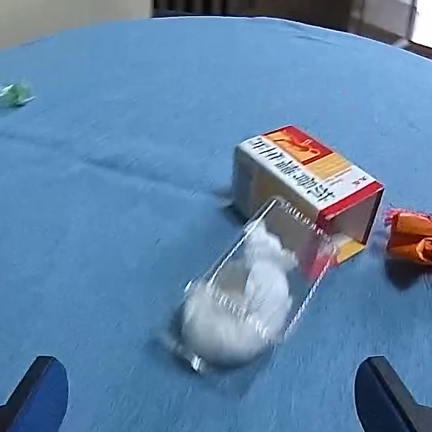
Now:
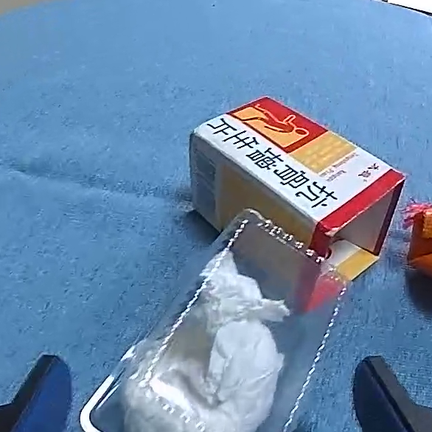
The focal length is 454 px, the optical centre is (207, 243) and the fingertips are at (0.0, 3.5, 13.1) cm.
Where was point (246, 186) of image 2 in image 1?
[274, 183]
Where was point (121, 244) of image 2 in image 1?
[173, 226]
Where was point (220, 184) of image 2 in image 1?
[254, 183]
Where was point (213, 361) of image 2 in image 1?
[248, 284]
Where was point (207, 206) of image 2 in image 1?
[243, 200]
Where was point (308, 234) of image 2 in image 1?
[313, 216]
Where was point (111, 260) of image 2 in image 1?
[165, 237]
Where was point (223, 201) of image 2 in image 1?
[256, 194]
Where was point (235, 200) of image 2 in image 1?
[265, 192]
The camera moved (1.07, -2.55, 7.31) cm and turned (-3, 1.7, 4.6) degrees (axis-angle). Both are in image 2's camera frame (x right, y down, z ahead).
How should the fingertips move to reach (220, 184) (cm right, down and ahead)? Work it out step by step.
Match in image 1: (254, 183)
Lens distortion: small
With the camera's turn undone = (254, 183) rotated by (3, -1.7, -4.6) degrees = (235, 156)
Shift in y = 156 - 184 = -28 px
Pixels from centre = 156 - 243 = -87 px
Depth = (focal length × move down - pixels from centre × move ahead) / shift = (454 × (-2.55) - (-87) × 7.31) / (-28) = (-1157.7 - (-635.97)) / (-28) = -521.73 / (-28) = 18.6 cm
Right of the camera = (x - centre x) × depth / focal length = (220 - 207) × 18.6 / 454 = 0.5 cm
Down from the camera = (y - centre y) × depth / focal length = (184 - 243) × 18.6 / 454 = -2.4 cm
Offset = (right, down, depth) - fingertips = (0.5, -2.4, 18.6) - (0.0, 3.5, 13.1) = (0.5, -5.9, 5.5) cm
Between the fingers? no
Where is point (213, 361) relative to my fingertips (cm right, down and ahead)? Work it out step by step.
Match in image 1: (248, 284)
Lens distortion: small
With the camera's turn undone = (248, 284) rotated by (3, -1.7, -4.6) degrees = (237, 257)
Shift in y = 257 - 361 = -104 px
Pixels from centre = 257 - 243 = 14 px
Depth = (focal length × move down - pixels from centre × move ahead) / shift = (454 × (-2.55) - 14 × 7.31) / (-104) = (-1157.7 - 102.34) / (-104) = -1260.04 / (-104) = 12.1 cm
Right of the camera = (x - centre x) × depth / focal length = (213 - 207) × 12.1 / 454 = 0.2 cm
Down from the camera = (y - centre y) × depth / focal length = (361 - 243) × 12.1 / 454 = 3.1 cm
Offset = (right, down, depth) - fingertips = (0.2, 3.1, 12.1) - (0.0, 3.5, 13.1) = (0.2, -0.4, -1.0) cm
Between the fingers? yes
